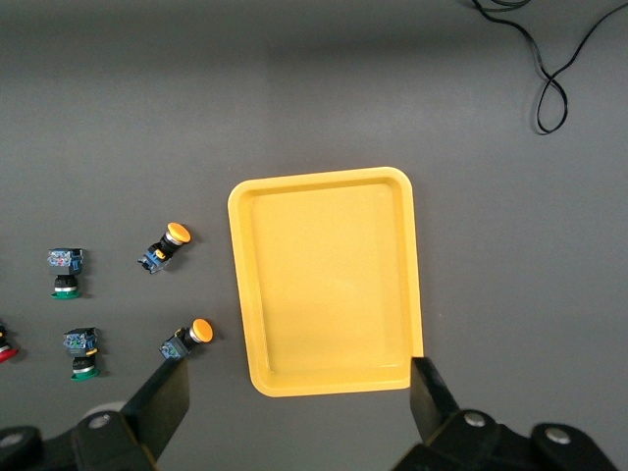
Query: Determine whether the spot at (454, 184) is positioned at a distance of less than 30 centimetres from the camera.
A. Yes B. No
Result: B.
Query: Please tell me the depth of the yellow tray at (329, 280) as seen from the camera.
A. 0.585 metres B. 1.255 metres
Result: A.
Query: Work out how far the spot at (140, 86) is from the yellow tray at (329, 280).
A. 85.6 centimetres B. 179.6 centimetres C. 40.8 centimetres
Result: C.
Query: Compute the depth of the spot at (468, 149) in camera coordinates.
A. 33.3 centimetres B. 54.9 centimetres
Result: B.
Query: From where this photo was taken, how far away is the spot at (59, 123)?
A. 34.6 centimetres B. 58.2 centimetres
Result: B.
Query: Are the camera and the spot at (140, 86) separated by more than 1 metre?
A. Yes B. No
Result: B.
